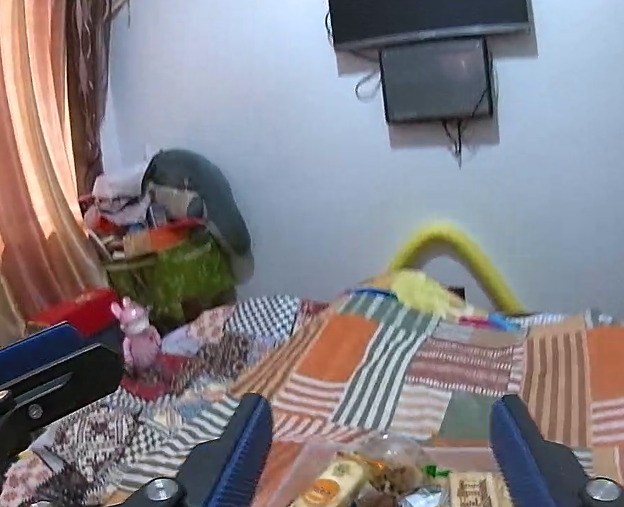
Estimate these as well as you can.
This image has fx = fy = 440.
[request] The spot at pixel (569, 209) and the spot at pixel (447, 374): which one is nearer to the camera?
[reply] The spot at pixel (447, 374) is the nearer one.
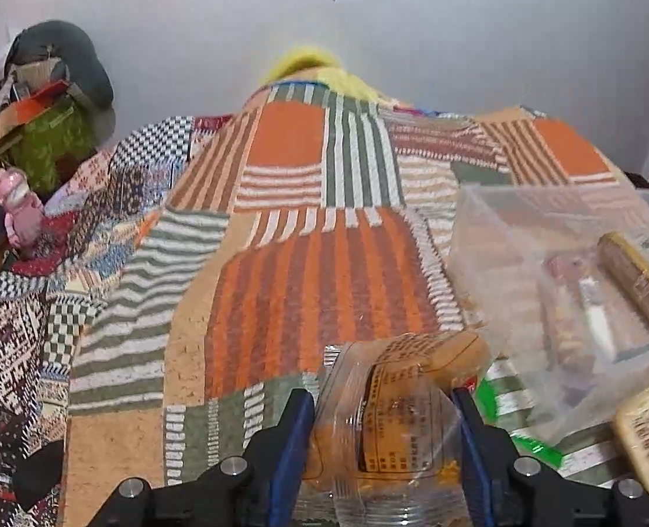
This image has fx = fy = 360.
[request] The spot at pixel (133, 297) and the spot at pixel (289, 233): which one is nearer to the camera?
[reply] The spot at pixel (133, 297) is the nearer one.
